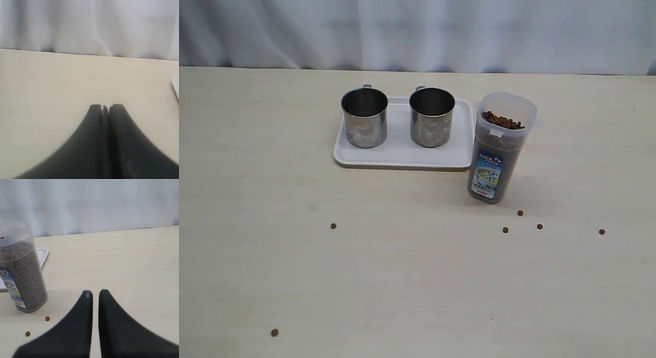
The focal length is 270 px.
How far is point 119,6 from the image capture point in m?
0.614

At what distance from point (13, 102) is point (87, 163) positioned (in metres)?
0.452

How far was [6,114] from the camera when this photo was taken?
0.473 m

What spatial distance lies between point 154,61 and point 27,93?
32.9 cm

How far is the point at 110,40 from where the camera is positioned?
66.5 cm

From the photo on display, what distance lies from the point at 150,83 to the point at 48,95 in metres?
0.218

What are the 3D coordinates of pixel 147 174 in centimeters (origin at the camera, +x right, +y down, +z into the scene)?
(1.4, 2.0, 6.6)

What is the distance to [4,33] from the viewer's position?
67.3 cm

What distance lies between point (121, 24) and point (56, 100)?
10.18 inches

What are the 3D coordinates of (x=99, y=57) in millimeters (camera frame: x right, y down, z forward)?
(26, -83, 685)

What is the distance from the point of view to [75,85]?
560 millimetres

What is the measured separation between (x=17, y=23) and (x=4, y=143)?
0.342 m

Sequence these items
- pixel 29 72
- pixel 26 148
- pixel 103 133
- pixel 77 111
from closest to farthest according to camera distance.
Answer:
pixel 103 133 < pixel 26 148 < pixel 77 111 < pixel 29 72

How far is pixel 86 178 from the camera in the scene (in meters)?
0.063

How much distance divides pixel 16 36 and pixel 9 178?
0.405 metres

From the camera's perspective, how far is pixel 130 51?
680 mm

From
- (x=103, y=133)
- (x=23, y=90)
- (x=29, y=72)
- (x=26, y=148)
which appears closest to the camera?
(x=103, y=133)

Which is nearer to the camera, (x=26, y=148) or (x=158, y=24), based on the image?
(x=26, y=148)

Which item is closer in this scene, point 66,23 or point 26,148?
point 26,148

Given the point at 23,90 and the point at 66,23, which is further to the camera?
the point at 66,23

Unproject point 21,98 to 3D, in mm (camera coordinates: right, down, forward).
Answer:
(-124, 16, 514)

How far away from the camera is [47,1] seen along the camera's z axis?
24.38 inches
